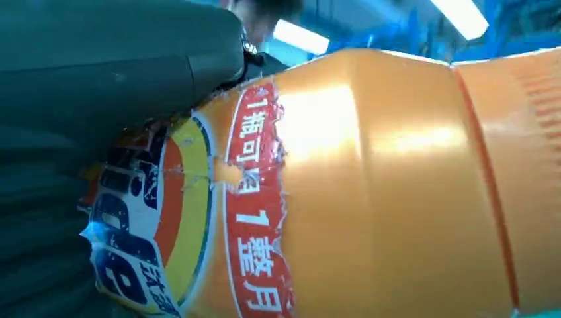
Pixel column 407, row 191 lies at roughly 0.072 m from the camera.
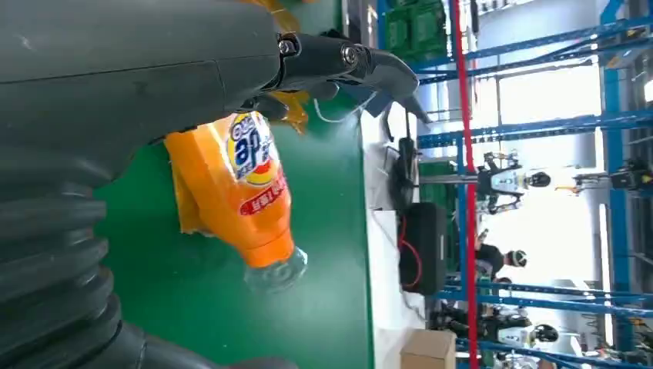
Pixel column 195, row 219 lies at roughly 0.298 m from the camera.
